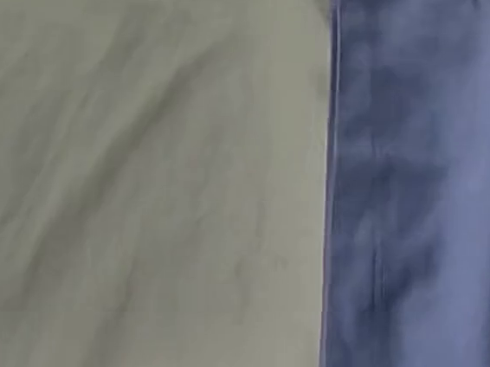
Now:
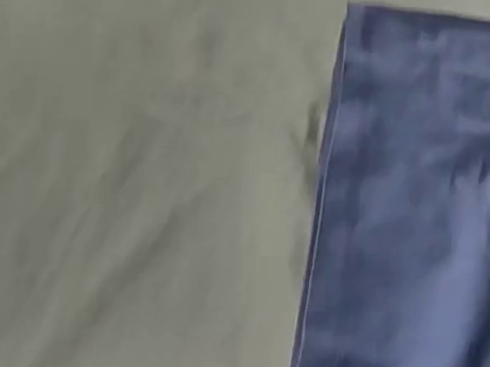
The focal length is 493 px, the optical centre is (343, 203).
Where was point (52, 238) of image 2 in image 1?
[53, 123]
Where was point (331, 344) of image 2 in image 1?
[369, 151]
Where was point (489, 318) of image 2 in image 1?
out of view
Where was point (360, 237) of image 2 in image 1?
[385, 56]
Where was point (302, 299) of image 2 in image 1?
[331, 121]
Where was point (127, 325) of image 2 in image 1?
[138, 183]
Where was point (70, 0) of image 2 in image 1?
out of view
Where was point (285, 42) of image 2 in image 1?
out of view
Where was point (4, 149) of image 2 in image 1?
out of view
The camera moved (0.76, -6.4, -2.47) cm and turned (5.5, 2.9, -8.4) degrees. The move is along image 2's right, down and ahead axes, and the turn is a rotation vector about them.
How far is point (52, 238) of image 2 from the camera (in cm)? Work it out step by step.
In image 1: (53, 123)
Lens distortion: too large to triangulate
Depth by eye ≈ 25.3 cm
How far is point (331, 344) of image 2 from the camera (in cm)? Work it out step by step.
In image 1: (369, 151)
Lens distortion: small
With the camera's turn undone = (369, 151) rotated by (-5.5, -2.9, 8.4) degrees = (348, 201)
Shift in y = 201 − 344 = -143 px
Pixels from centre = 201 − 203 = -2 px
Depth = (focal length × move down − pixels from centre × move ahead) / shift = (493 × (-6.4) − (-2) × (-2.47)) / (-143) = (-3155.2 − 4.94) / (-143) = -3160.14 / (-143) = 22.1 cm
